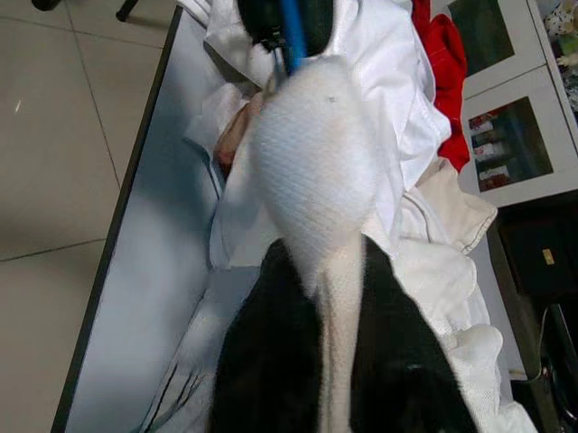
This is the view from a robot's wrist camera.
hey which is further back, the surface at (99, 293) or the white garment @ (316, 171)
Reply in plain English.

Checking the surface at (99, 293) against the white garment @ (316, 171), the farther from the camera turns out to be the surface at (99, 293).

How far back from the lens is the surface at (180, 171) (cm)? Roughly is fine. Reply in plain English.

The estimated depth of the surface at (180, 171) from the camera is 26 centimetres.

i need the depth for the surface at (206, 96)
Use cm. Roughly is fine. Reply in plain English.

Seen from the camera, the surface at (206, 96) lies at a depth of 29 centimetres.

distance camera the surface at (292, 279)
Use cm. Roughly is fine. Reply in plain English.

The depth of the surface at (292, 279) is 7 centimetres.

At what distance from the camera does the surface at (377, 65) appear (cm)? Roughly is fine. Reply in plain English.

Seen from the camera, the surface at (377, 65) lies at a depth of 32 centimetres.

